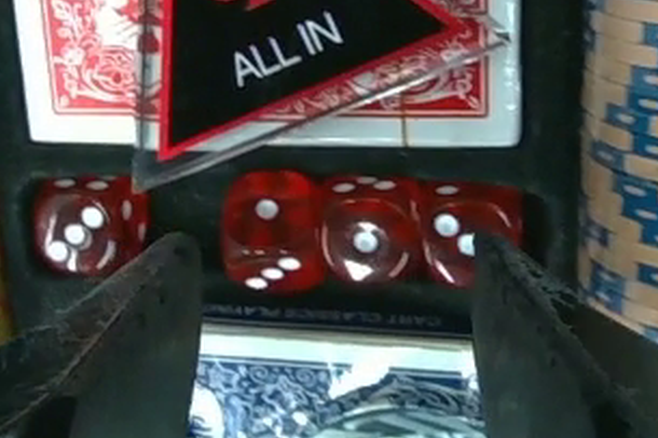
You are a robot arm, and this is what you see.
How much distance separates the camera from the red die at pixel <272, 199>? 17.3 centimetres, roughly.
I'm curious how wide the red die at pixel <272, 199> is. 1.8 centimetres
